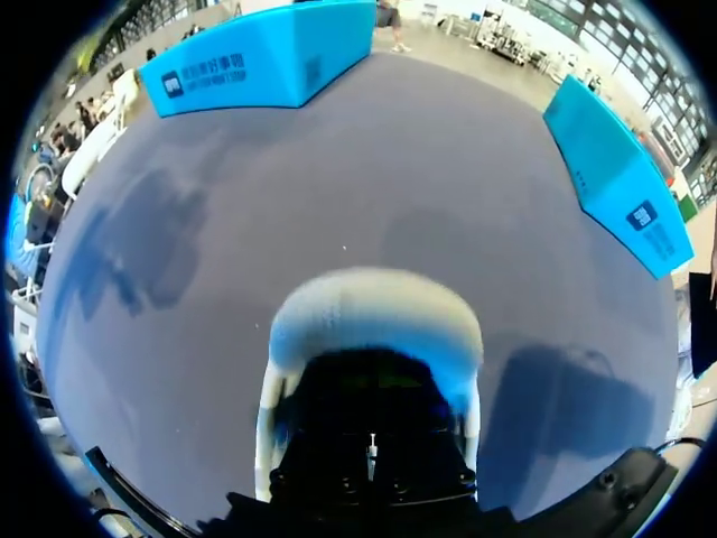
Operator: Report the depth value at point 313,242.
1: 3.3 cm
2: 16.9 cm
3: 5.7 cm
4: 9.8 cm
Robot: 2
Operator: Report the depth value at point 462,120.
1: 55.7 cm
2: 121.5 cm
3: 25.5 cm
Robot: 3
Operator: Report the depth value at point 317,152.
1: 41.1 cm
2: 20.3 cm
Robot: 2
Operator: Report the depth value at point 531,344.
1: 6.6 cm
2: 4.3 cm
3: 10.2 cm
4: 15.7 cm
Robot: 4
